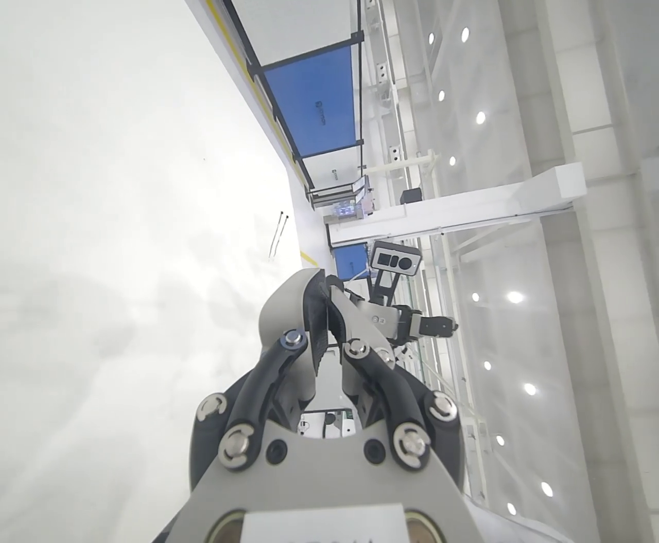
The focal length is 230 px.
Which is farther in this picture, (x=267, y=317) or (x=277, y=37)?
(x=277, y=37)

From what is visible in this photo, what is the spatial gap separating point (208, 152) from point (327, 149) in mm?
2396

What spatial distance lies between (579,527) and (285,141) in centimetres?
543.4

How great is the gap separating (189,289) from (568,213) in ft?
12.411

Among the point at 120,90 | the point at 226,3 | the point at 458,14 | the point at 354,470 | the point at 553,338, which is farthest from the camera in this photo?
the point at 458,14

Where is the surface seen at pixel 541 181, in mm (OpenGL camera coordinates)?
(2281, 986, -2397)

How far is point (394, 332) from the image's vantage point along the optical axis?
0.912 feet

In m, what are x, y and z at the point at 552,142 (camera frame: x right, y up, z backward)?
(2.620, 1.536, -2.632)

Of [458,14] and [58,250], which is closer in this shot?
[58,250]

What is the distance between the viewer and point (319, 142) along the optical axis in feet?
7.526

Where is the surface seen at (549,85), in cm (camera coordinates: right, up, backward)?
(252.5, 214.0, -257.3)

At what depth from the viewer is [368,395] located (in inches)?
3.07

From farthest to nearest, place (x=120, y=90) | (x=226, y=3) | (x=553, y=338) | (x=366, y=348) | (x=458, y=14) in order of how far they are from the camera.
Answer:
(x=458, y=14) → (x=553, y=338) → (x=226, y=3) → (x=120, y=90) → (x=366, y=348)

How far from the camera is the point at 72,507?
0.130 m

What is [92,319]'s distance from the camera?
152 mm

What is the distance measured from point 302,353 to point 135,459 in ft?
0.600

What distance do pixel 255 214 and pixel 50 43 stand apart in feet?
0.965

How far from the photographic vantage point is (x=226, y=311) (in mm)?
302

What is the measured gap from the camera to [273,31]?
1437mm

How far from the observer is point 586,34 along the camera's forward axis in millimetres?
2252

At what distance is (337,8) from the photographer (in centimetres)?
135.3

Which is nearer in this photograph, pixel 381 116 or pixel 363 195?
pixel 363 195

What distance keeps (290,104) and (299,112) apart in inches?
3.99
